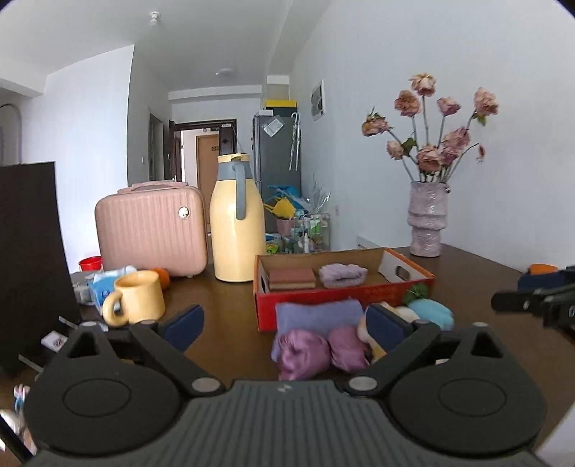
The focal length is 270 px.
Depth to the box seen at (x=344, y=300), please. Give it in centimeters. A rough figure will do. 43 centimeters
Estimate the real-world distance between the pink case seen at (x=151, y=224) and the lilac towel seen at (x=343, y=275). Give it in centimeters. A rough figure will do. 48 centimeters
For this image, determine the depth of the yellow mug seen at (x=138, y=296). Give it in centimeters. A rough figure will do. 43 centimeters
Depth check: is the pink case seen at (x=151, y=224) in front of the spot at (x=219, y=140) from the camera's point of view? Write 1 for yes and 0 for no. 1
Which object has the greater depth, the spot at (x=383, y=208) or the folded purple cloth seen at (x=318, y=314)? the spot at (x=383, y=208)
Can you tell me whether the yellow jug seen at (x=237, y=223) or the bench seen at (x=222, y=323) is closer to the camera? the bench
